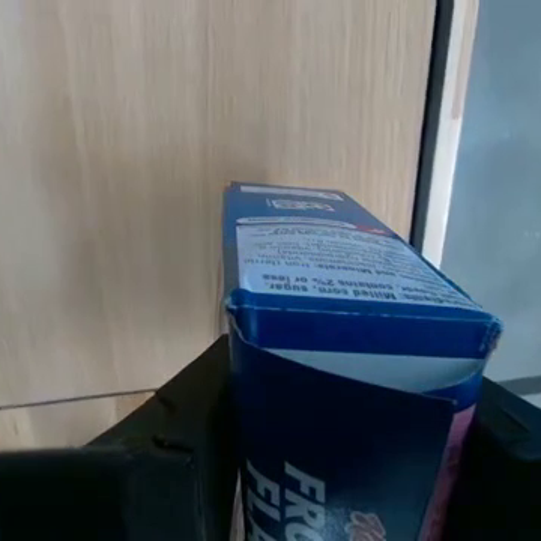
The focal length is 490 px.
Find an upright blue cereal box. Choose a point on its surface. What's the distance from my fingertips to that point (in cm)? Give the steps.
Where the fingertips would meet: pixel (322, 356), depth ~ 10.9 cm
Upright blue cereal box: pixel (349, 382), depth ~ 6.5 cm
Forward = object depth - fingertip depth = 6.5 - 10.9 = -4.4 cm
Right of the fingertips ~ -0.1 cm
Down from the fingertips ~ -0.4 cm
Total distance = sqrt(forward**2 + right**2 + down**2) = sqrt((-4.4)**2 + (-0.1)**2 + (-0.4)**2) = 4.4 cm
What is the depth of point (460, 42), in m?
0.198
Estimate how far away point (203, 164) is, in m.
0.178
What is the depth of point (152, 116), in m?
0.168
